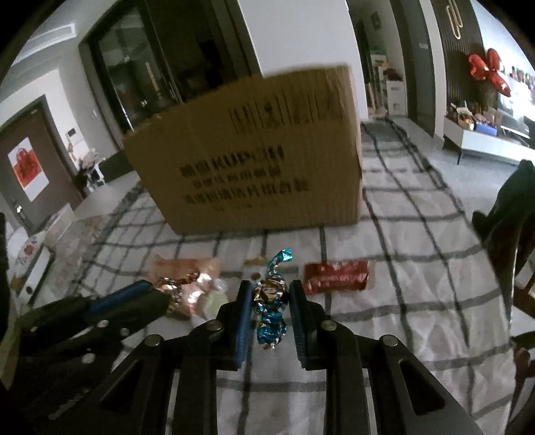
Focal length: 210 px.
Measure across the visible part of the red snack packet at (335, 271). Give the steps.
Actual size ≈ 2.3 cm
Edge pixels: (334, 261), (337, 290)
Apparent size = sqrt((337 - 334)^2 + (290 - 261)^2) = 29 px
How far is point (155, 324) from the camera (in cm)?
16.9
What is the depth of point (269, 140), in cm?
14.9
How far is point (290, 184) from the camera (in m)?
0.175
